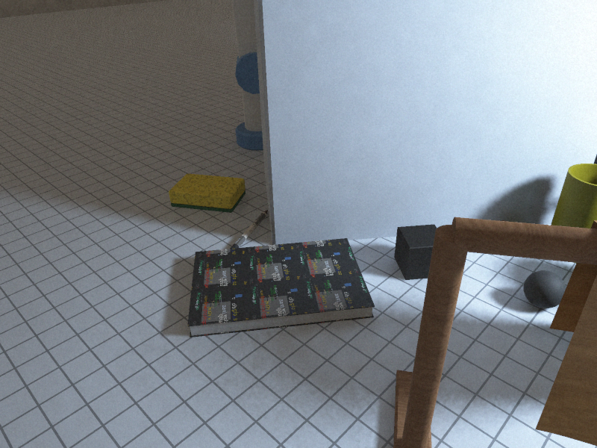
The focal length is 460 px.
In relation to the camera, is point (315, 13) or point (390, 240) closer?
point (315, 13)

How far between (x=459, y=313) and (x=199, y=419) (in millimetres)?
302

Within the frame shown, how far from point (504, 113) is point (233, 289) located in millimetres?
402

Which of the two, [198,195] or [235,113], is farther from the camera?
[235,113]

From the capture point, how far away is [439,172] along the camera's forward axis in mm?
612

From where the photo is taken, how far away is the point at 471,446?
1.256 ft

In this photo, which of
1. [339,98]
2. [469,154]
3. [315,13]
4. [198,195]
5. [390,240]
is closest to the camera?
[315,13]

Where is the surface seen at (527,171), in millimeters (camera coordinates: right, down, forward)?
(313, -72, 626)

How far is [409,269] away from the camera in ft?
1.850

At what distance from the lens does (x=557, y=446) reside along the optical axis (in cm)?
38.2

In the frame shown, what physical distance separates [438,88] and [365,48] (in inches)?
4.13

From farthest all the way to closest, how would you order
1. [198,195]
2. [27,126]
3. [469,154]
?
1. [27,126]
2. [198,195]
3. [469,154]

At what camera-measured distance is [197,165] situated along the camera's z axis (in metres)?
0.886

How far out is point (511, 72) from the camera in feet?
1.809

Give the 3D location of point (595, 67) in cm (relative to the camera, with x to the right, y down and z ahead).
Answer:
(36.3, -19.2, 56.0)

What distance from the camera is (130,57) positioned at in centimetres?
177.9

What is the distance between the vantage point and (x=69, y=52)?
1.880 metres

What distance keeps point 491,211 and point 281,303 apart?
0.344 metres

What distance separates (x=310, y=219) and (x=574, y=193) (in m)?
0.332

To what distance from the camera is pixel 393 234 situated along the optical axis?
2.152 ft

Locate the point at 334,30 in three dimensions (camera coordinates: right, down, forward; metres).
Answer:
(0.040, -0.213, 0.505)

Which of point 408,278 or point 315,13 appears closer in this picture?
point 315,13

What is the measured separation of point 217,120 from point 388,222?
62.0 centimetres
